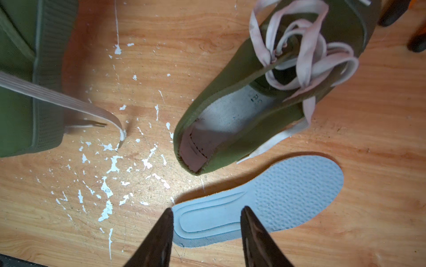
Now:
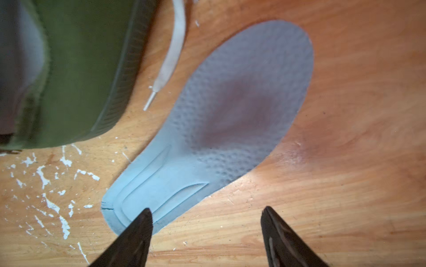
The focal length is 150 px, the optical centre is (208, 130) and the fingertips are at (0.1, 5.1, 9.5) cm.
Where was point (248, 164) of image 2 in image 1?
[287, 224]
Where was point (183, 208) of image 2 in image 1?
[234, 235]
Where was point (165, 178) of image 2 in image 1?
[229, 210]
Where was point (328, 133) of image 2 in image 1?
[333, 224]
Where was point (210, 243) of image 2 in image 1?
[233, 265]
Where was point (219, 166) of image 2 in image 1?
[269, 217]
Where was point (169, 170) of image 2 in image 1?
[234, 207]
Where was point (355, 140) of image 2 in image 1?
[344, 233]
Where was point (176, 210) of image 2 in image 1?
[227, 234]
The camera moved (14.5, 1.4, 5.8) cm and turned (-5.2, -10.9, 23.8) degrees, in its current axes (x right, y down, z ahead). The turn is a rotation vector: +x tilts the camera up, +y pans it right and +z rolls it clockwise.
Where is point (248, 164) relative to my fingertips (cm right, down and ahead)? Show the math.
Match in image 1: (287, 224)
Lens distortion: small
Without the rotation = (287, 224) rotated by (5.2, 10.9, -23.8) degrees = (357, 170)
Shift in x = 357 - 248 = 109 px
Pixels from centre = 357 - 208 = 149 px
Depth = (focal length · move right - pixels from centre · move ahead) / shift = (150 · 14.5 - 149 · 5.8) / 109 = (2175 - 864.2) / 109 = 1310.8 / 109 = 12.0 cm
Right of the camera ≈ 3.3 cm
Down from the camera ≈ 2.6 cm
From the fingertips = (right, down, depth) - fingertips = (3.3, 2.6, 12.0) - (0.1, 5.1, 9.5) = (3.2, -2.5, 2.5) cm
Would closing now pinch that exact spot? no
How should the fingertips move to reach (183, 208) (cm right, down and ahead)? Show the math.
Match in image 1: (234, 235)
Lens distortion: small
Without the rotation = (234, 235) rotated by (5.2, 10.9, -23.8) degrees = (301, 198)
Shift in x = 301 - 183 = 118 px
Pixels from centre = 301 - 208 = 93 px
Depth = (focal length · move right - pixels from centre · move ahead) / shift = (150 · 14.5 - 93 · 5.8) / 118 = (2175 - 539.4) / 118 = 1635.6 / 118 = 13.9 cm
Right of the camera ≈ -2.3 cm
Down from the camera ≈ 6.8 cm
From the fingertips = (right, down, depth) - fingertips = (-2.3, 6.8, 13.9) - (0.1, 5.1, 9.5) = (-2.4, 1.7, 4.4) cm
Would closing now pinch that exact spot? no
